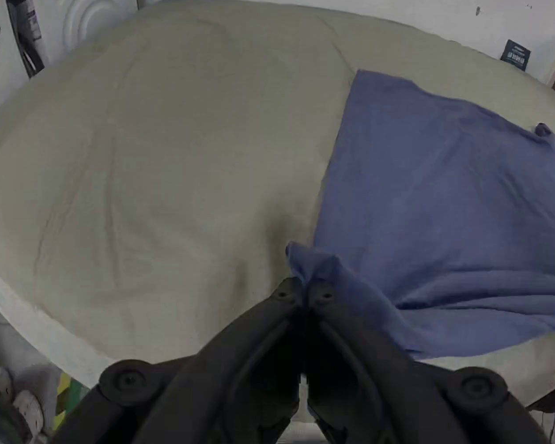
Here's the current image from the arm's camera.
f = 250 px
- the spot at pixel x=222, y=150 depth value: 266 millimeters
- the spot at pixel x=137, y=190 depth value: 239 millimeters
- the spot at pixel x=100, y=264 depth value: 202 millimeters
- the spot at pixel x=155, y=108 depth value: 306 millimeters
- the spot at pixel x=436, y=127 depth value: 286 millimeters
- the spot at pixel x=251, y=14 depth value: 572 millimeters
